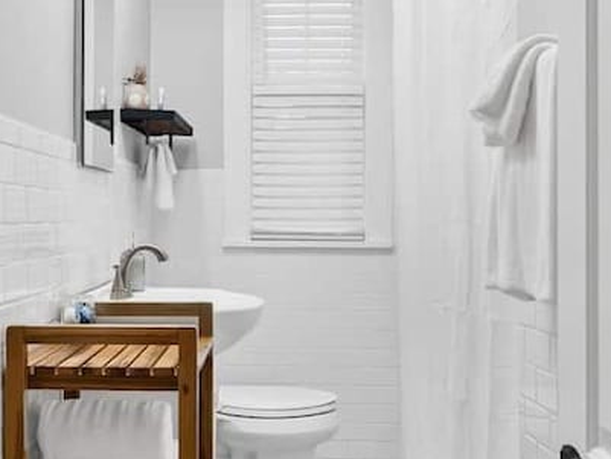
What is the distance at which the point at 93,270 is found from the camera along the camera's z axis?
2.59 meters

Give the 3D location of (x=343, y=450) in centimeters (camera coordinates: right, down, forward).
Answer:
(16, 93, 373)

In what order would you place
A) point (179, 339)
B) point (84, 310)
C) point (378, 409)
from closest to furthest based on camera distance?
1. point (179, 339)
2. point (84, 310)
3. point (378, 409)

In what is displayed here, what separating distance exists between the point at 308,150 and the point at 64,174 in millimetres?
1654

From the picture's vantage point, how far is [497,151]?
1783 millimetres

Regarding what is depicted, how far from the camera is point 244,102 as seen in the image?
12.2 ft

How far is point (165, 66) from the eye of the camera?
3757 millimetres

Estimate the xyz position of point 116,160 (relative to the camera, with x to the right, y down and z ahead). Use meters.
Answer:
(-0.64, -0.23, 2.94)

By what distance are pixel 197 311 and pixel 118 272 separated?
473 millimetres

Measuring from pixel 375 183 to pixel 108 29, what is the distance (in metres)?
1.42

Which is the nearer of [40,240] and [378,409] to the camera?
[40,240]

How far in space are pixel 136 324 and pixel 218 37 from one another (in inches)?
69.9

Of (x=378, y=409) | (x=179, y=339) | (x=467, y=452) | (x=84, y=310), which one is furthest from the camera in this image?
(x=378, y=409)

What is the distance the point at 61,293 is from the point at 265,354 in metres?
1.61

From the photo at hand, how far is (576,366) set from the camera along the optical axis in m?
0.99

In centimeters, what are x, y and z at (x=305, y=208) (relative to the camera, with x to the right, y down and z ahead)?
(0, -9, 375)

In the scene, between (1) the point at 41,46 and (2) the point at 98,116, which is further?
(2) the point at 98,116

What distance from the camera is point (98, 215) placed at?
2.65m

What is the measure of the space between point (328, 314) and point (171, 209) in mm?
799

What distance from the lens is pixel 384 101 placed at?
147 inches

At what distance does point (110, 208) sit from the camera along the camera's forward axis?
112 inches

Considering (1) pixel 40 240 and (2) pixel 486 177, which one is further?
(2) pixel 486 177

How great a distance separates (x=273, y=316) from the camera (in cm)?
374
